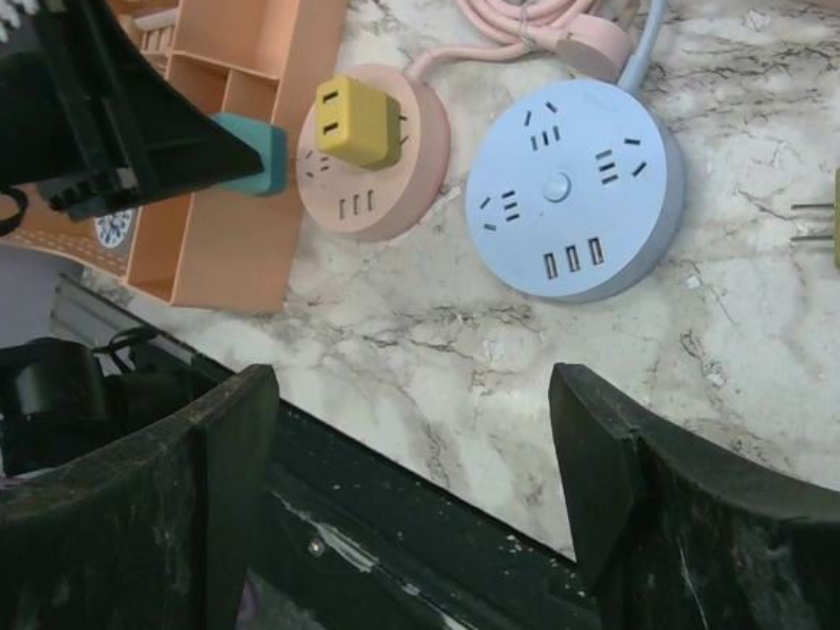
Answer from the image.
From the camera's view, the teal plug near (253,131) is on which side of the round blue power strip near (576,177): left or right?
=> left
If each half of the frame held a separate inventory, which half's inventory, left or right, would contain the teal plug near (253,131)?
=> left
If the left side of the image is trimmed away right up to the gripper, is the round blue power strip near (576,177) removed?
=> no
